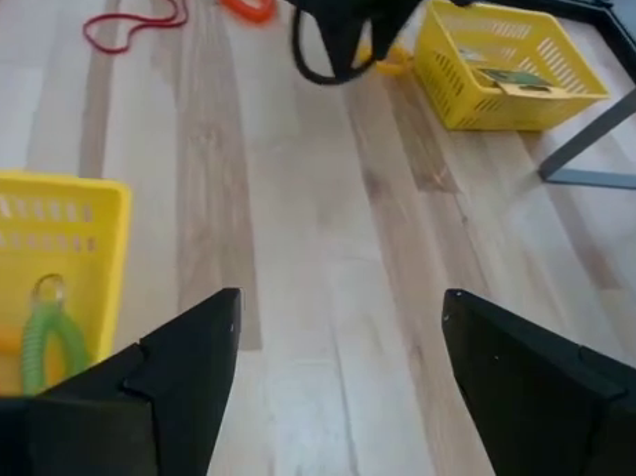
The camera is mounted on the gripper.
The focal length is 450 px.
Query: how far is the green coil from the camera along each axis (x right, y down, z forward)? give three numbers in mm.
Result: (-114, 42, 203)
